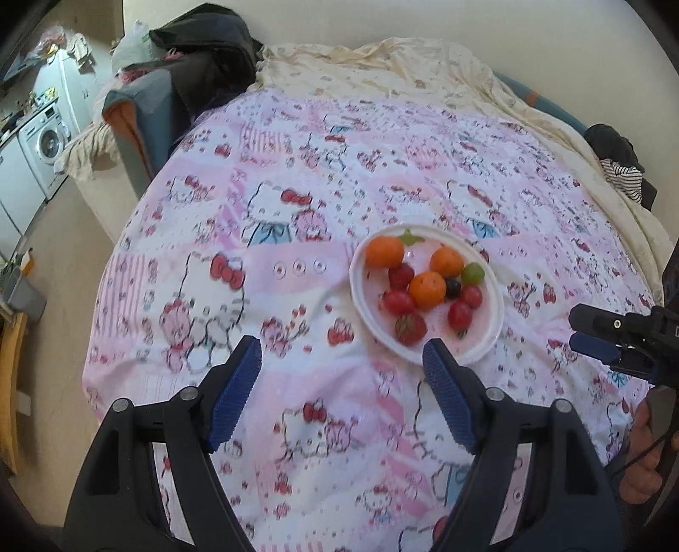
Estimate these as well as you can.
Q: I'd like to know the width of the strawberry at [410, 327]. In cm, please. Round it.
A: around 3 cm
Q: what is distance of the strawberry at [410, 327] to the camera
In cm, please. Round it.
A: around 25 cm
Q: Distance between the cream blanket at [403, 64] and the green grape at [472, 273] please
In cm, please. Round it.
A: around 122 cm
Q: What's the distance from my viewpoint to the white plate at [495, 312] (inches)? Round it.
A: around 11 in
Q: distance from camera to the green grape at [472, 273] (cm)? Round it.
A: around 30 cm
